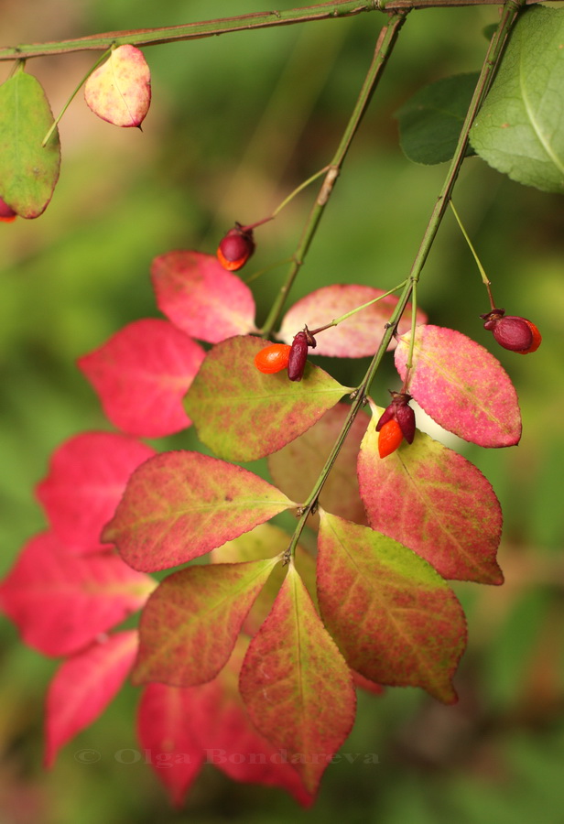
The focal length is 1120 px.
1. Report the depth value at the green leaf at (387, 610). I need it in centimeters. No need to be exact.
Approx. 18 cm.
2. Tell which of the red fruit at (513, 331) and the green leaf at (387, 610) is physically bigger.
The green leaf.
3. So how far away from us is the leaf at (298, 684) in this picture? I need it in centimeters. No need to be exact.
Approx. 18 cm.
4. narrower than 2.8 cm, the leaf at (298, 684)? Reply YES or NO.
YES.
